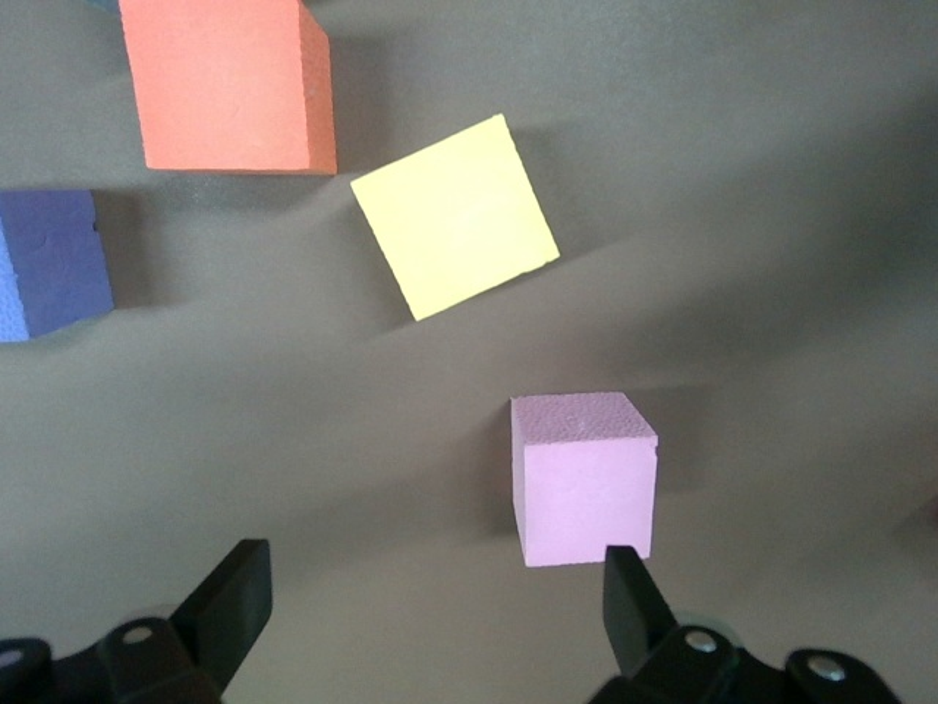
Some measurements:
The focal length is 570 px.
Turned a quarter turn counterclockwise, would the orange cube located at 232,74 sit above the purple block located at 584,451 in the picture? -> no
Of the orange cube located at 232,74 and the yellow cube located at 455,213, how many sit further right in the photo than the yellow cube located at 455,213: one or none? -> none
